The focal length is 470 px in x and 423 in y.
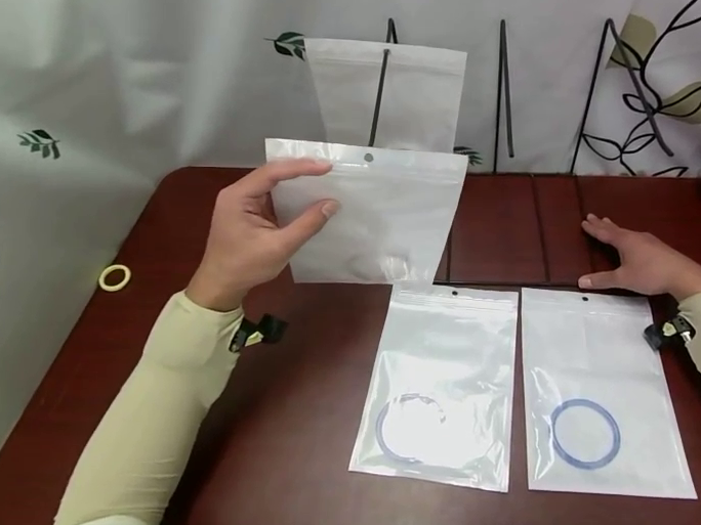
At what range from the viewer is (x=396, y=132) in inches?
22.53

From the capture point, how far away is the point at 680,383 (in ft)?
1.567

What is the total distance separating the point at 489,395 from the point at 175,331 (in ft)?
1.054

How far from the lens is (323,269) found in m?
0.539

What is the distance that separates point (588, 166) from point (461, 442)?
0.460 m

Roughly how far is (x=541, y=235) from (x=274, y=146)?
16.04 inches

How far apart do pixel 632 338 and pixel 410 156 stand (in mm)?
372

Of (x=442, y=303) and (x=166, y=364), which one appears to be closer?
(x=166, y=364)

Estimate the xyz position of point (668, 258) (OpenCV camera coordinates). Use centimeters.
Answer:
(35.1, -0.2, 46.9)

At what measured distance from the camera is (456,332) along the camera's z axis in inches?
22.37

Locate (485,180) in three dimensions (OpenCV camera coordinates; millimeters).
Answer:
(208, -140, 697)

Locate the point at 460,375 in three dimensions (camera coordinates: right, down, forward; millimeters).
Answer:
(126, 142, 537)

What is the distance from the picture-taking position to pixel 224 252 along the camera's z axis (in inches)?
16.19

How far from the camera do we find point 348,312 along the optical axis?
0.606 metres

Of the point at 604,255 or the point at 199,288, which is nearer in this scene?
the point at 199,288

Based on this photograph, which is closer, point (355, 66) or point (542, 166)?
point (355, 66)

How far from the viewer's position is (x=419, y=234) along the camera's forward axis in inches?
18.27

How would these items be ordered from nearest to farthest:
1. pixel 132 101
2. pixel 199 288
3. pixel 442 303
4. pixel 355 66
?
pixel 199 288 → pixel 355 66 → pixel 442 303 → pixel 132 101

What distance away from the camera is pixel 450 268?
2.044 feet

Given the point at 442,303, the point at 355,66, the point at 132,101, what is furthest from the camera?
the point at 132,101

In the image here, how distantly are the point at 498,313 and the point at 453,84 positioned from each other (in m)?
0.304

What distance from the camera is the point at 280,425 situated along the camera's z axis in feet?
1.778

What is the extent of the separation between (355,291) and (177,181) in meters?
0.384
